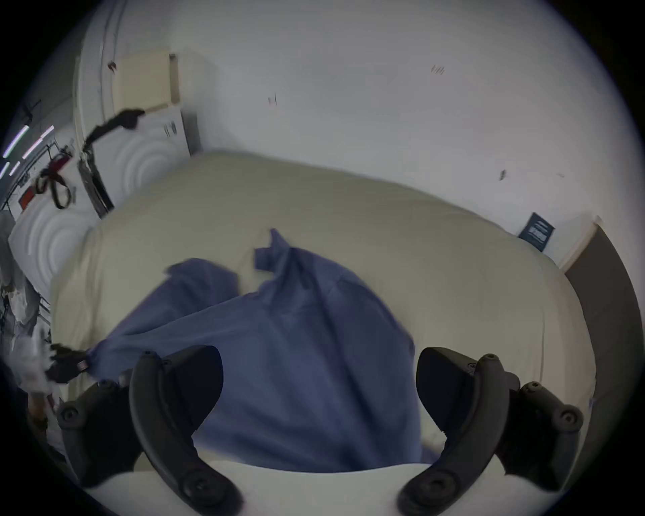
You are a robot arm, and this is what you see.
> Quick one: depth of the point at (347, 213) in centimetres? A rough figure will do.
46
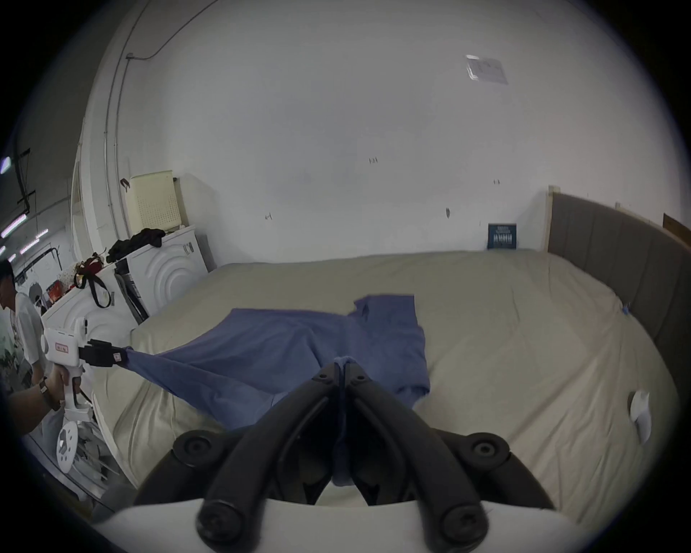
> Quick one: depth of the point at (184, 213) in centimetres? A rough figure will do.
124
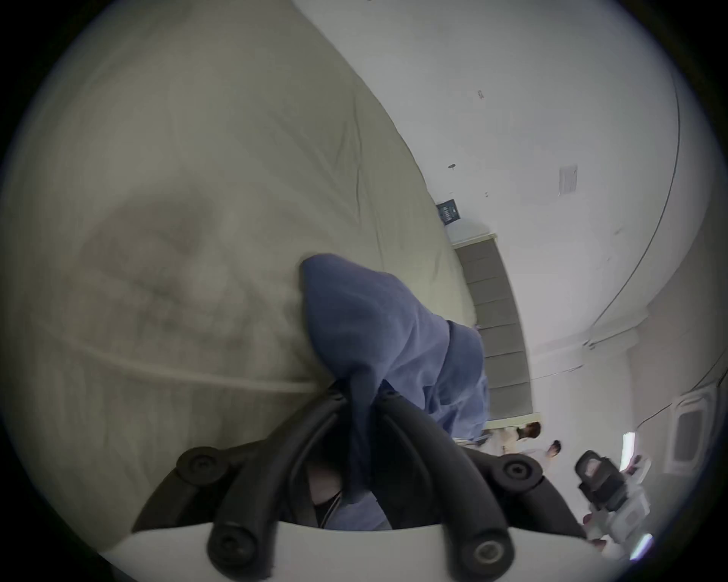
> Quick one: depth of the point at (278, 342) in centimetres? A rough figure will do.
9
